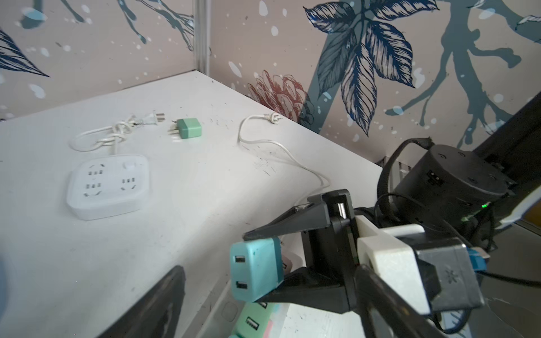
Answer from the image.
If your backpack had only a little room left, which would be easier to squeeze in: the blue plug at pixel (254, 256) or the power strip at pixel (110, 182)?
the blue plug
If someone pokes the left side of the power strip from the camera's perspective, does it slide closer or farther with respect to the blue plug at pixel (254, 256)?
closer
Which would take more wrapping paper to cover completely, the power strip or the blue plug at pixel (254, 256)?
the power strip
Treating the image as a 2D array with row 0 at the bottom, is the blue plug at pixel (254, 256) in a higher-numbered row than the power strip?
no
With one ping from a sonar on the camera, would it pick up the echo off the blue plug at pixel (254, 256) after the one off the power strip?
no
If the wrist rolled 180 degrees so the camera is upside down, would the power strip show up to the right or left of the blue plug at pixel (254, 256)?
right
